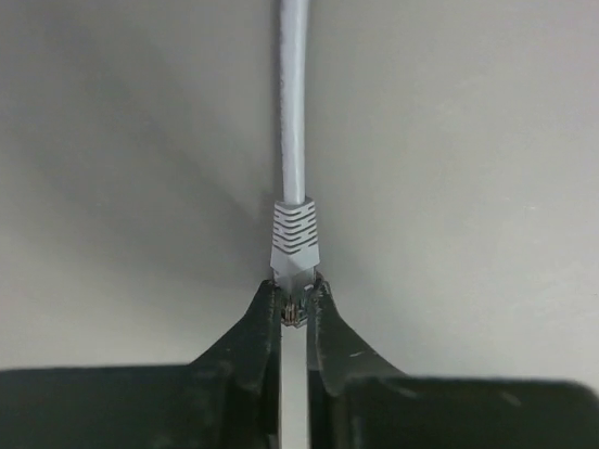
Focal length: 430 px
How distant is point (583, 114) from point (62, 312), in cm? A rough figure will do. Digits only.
19
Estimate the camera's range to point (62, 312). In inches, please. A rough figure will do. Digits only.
6
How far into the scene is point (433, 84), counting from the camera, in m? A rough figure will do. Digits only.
0.11
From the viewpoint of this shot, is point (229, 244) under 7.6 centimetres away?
No.
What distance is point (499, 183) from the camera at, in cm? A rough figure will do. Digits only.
12
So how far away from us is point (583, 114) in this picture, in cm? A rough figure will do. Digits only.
11
